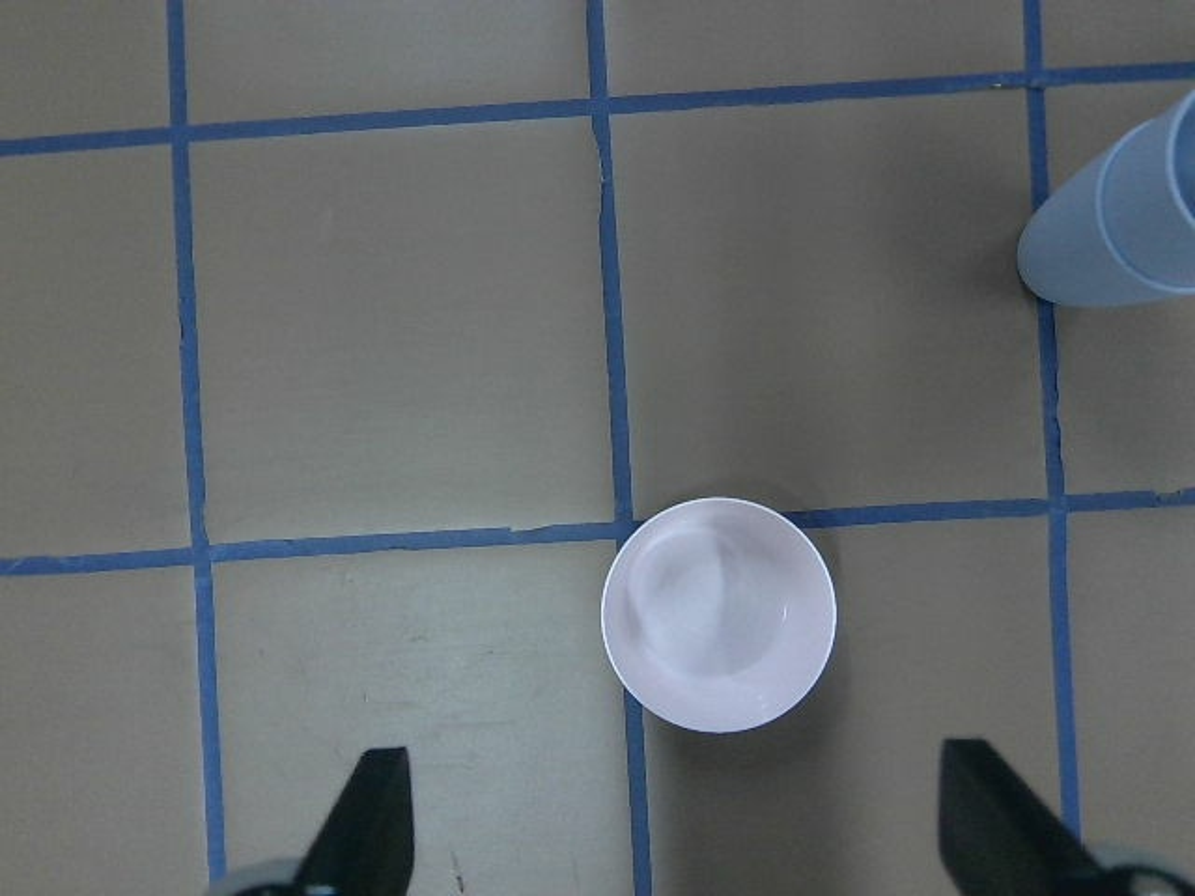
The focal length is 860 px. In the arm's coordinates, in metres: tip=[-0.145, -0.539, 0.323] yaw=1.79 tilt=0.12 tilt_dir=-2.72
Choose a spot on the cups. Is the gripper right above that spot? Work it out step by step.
Cups: pixel (1121, 215)
Spot straight below the gripper: (639, 560)
Error right in the image ~ 0.210 m
Error up in the image ~ 0.160 m
Image right, in the arm's axes = (cos(yaw), sin(yaw)) = (cos(1.79), sin(1.79)) = (-0.217, 0.976)
Image up, in the arm's axes = (-sin(yaw), cos(yaw)) = (-0.976, -0.217)
Move = error right * image right + error up * image up = 0.210 * (-0.217, 0.976) + 0.160 * (-0.976, -0.217) = (-0.202, 0.170) m
Goal = tip + move = (-0.145, -0.539) + (-0.202, 0.170) = (-0.347, -0.369) m
Length of the move = sqrt((-0.202)**2 + 0.170**2) = 0.264 m
Lined up (within 0.02 m)? 0.264 >= 0.02, so no
